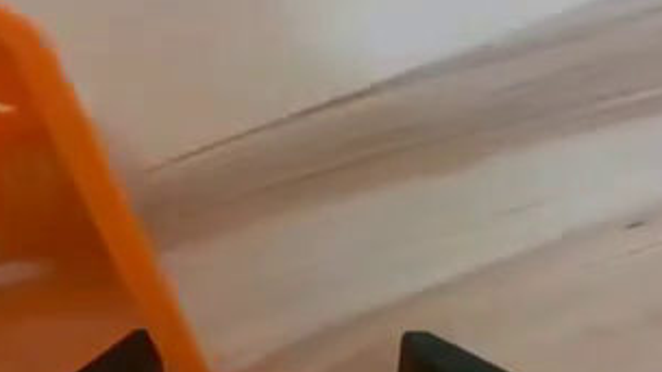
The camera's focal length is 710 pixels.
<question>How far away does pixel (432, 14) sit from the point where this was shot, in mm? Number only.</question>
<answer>155</answer>
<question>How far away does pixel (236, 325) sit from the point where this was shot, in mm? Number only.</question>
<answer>173</answer>
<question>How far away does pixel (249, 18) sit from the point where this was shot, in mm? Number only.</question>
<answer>147</answer>
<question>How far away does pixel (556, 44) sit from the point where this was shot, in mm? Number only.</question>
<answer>163</answer>
